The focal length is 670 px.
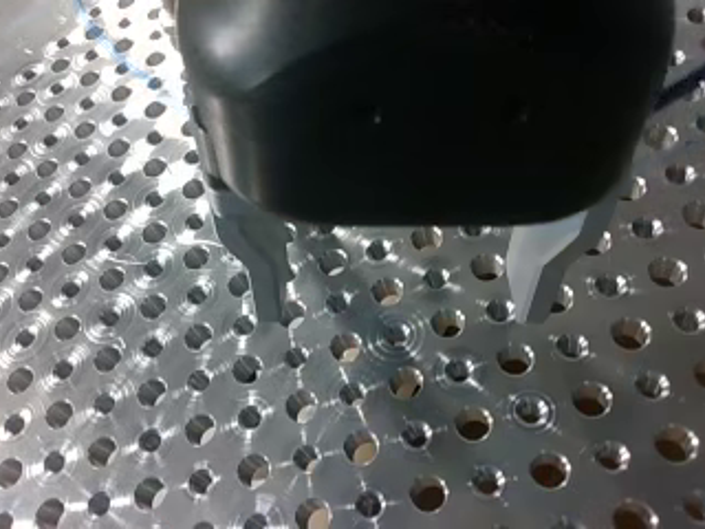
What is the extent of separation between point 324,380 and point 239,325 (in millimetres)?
33

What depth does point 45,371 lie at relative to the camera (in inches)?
7.89

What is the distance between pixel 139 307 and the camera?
0.205 m

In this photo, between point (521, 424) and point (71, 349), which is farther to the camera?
point (71, 349)

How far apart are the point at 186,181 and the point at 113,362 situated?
6.6 cm

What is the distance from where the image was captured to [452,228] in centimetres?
19.3

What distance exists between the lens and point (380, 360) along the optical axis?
17.7 centimetres

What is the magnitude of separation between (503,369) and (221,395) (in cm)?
7.6

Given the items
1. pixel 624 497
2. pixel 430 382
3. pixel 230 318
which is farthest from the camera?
pixel 230 318

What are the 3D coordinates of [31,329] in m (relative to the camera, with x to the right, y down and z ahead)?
(-0.101, 0.021, 0.211)

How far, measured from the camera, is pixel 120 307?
20.7 cm

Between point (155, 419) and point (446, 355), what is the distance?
0.082 meters

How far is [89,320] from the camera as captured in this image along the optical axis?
8.13 inches

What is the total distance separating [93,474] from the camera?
17.9cm

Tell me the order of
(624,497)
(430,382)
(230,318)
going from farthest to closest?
(230,318)
(430,382)
(624,497)

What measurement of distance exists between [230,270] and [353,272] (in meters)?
0.039

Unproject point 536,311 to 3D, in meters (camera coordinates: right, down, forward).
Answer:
(0.045, 0.012, 0.165)

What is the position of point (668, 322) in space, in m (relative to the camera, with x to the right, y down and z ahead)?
(0.077, 0.014, 0.165)

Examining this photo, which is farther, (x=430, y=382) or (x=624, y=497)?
(x=430, y=382)

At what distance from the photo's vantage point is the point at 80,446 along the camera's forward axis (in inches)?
7.26

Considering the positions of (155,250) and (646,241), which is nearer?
(646,241)

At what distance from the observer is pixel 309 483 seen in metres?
0.164
